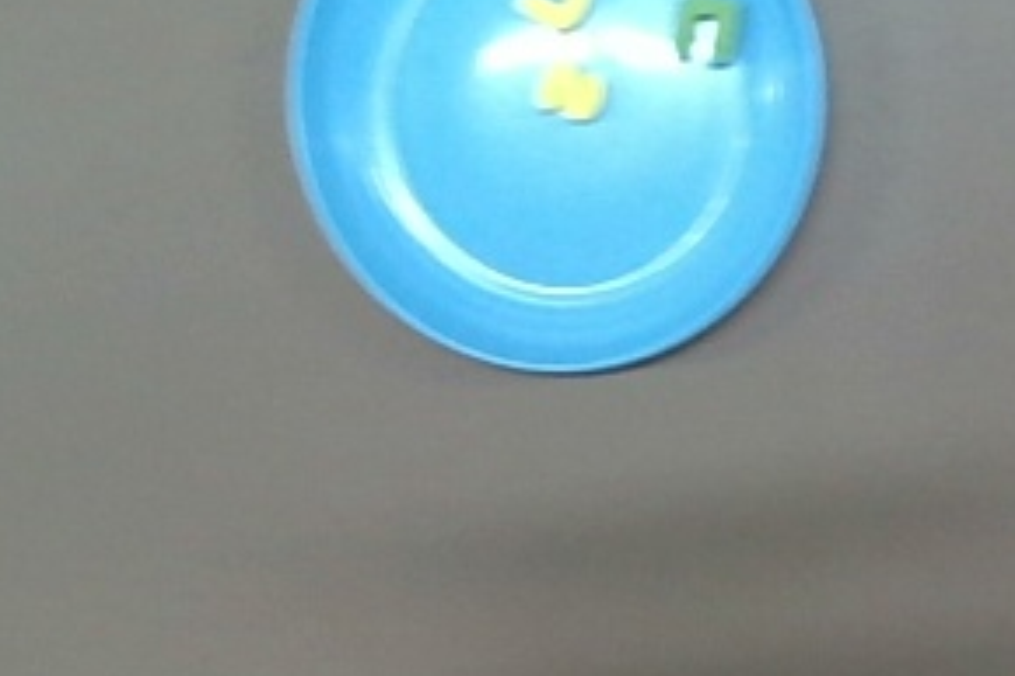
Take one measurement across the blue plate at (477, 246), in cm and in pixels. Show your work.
True size ≈ 19.8 cm
Edge pixels: (288, 96), (824, 96)
Size in the image = 824 - 288 = 536 px
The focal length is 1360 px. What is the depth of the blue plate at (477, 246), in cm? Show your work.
Depth = focal length × true size / size in the image = 1360 × 19.8 / 536 = 50.2 cm
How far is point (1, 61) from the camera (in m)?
0.534
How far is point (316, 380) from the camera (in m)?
0.551
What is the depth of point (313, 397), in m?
0.553
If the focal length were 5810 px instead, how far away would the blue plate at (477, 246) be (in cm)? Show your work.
Depth = focal length × true size / size in the image = 5810 × 19.8 / 536 = 214.6 cm
